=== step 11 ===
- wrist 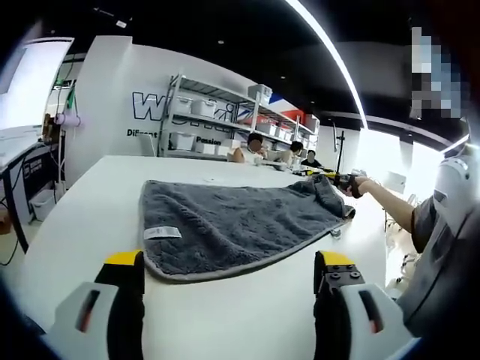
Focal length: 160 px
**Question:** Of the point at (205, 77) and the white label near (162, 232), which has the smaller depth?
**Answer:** The white label near (162, 232).

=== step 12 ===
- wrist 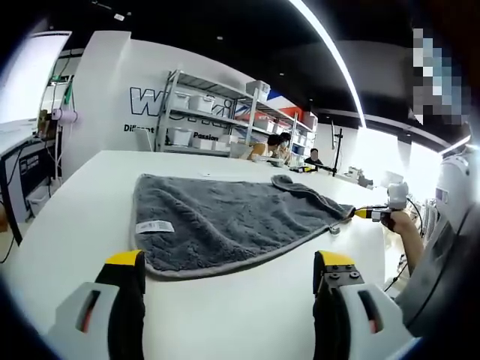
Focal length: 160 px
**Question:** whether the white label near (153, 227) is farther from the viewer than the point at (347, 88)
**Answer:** No.

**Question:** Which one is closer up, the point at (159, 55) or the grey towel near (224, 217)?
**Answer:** The grey towel near (224, 217).

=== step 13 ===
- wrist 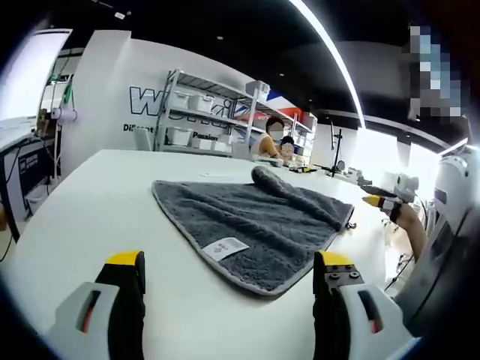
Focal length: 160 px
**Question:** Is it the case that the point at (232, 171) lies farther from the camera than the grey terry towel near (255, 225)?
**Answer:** Yes.

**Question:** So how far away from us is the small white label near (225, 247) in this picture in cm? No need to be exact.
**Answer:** 17 centimeters.

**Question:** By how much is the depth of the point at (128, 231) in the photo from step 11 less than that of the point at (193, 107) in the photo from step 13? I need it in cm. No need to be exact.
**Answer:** 186 centimeters.

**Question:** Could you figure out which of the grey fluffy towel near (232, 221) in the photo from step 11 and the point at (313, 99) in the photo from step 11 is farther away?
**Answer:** The point at (313, 99) in the photo from step 11.

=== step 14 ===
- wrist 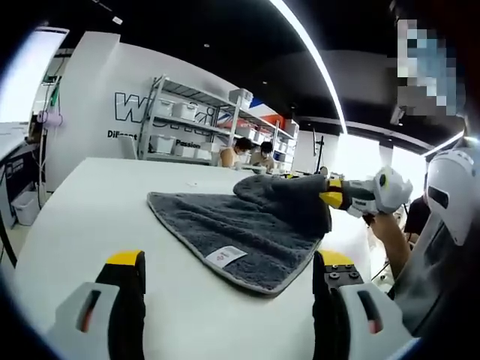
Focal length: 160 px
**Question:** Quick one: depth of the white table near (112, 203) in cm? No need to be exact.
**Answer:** 26 centimeters.

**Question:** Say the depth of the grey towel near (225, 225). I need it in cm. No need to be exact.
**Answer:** 26 centimeters.

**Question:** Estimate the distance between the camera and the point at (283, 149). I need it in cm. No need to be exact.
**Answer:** 466 centimeters.

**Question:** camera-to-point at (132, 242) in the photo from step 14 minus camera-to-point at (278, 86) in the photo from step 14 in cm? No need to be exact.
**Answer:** -311 centimeters.

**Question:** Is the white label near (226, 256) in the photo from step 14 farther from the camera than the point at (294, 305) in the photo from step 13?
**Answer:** Yes.

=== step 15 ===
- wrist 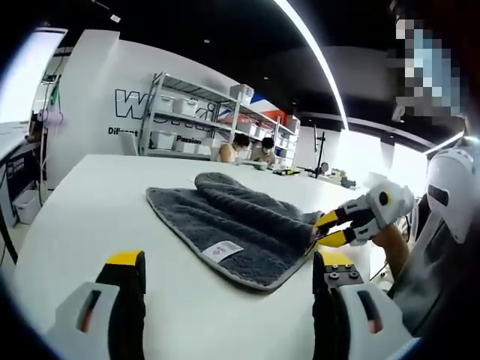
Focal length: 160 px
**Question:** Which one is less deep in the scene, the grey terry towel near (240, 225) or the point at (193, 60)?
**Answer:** The grey terry towel near (240, 225).

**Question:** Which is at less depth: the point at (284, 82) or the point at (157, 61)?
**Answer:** The point at (157, 61).

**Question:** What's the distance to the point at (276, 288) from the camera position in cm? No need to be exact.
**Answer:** 15 centimeters.

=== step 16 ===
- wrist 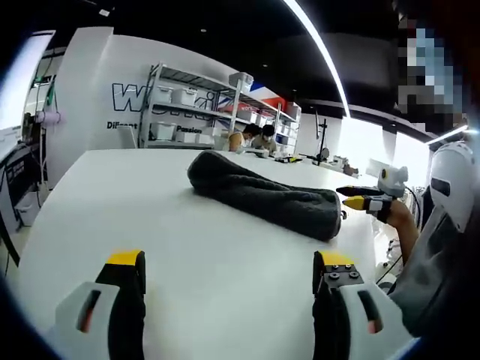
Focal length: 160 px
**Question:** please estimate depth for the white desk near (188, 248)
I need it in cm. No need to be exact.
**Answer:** 18 centimeters.

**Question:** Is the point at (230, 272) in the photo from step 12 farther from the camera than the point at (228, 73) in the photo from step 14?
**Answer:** No.

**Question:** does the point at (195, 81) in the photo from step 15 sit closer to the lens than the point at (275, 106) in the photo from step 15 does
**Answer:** Yes.

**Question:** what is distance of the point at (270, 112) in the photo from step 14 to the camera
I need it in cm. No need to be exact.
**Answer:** 455 centimeters.

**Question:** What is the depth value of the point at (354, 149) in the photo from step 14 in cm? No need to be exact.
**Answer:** 481 centimeters.

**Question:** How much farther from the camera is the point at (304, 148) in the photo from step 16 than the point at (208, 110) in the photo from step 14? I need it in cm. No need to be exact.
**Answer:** 253 centimeters.

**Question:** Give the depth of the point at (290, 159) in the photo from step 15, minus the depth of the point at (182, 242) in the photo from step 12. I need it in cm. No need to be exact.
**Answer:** 512 centimeters.

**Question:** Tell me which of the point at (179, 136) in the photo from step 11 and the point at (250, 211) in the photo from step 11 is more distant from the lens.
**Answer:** The point at (179, 136) in the photo from step 11.

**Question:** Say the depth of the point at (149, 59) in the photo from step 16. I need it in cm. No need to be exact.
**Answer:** 174 centimeters.

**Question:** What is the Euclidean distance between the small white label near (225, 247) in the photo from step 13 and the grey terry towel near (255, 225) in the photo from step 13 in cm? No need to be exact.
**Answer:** 7 centimeters.

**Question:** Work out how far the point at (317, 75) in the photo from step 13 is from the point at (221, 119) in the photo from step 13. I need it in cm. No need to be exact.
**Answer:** 261 centimeters.

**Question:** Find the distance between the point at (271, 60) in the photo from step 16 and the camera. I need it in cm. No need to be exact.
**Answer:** 262 centimeters.

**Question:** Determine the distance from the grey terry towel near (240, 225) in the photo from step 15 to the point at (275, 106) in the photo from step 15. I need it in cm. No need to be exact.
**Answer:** 521 centimeters.

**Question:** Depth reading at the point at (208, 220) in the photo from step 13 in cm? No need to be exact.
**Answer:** 24 centimeters.

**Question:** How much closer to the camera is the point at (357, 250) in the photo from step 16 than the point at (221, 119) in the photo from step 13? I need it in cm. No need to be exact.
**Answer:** 217 centimeters.

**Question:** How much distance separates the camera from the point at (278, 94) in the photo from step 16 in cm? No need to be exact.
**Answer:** 444 centimeters.

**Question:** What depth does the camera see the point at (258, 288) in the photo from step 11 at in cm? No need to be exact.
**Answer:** 14 centimeters.

